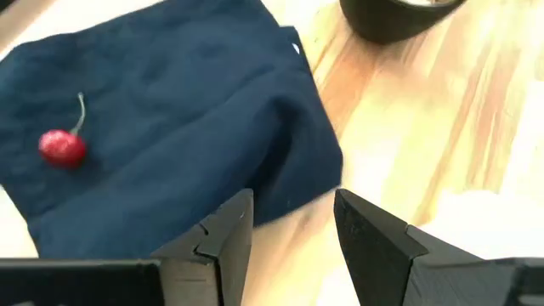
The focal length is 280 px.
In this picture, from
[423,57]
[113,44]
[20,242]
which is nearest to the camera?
[20,242]

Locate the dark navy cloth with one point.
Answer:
(170, 110)

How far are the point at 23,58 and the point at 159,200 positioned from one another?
5.78 inches

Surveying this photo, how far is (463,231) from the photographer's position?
172 mm

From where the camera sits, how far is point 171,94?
0.20 m

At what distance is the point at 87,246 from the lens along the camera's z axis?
148mm

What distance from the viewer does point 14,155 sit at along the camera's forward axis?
0.17m

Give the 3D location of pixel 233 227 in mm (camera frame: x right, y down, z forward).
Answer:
(-11, 19, 72)

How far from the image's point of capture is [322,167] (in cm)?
18.8

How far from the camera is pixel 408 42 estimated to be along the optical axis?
0.25 m

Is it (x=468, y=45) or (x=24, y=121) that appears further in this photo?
(x=468, y=45)

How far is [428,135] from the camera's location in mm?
224

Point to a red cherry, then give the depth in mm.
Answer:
(62,146), 169 mm

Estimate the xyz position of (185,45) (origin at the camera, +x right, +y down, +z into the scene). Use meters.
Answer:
(-0.069, -0.086, 0.214)

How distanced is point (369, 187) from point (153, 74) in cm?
18.1

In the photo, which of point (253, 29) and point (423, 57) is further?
point (423, 57)

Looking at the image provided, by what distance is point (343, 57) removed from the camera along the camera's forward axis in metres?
0.24

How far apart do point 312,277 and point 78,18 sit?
264 mm

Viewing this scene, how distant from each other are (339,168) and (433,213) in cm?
8.0
